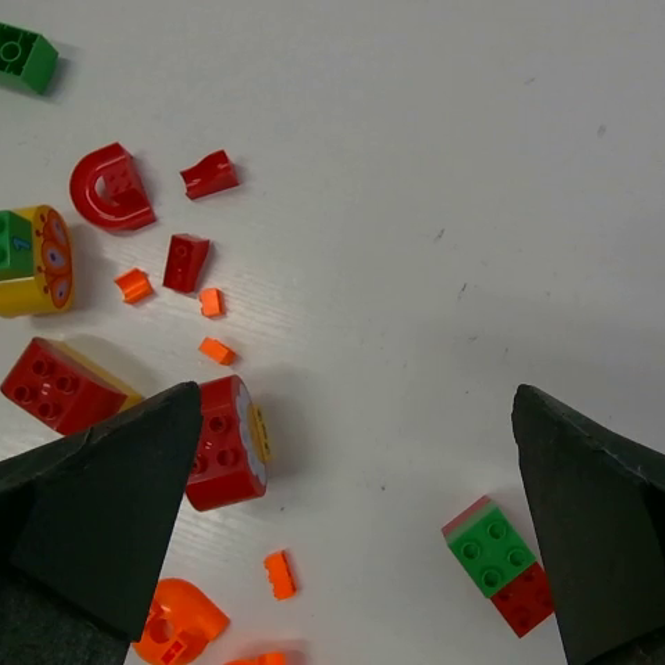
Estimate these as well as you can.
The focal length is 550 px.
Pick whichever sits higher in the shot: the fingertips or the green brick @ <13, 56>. the green brick @ <13, 56>
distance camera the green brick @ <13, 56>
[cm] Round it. 34
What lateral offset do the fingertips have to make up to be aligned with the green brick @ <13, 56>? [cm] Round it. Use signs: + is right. -23
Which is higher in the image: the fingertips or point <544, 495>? the fingertips
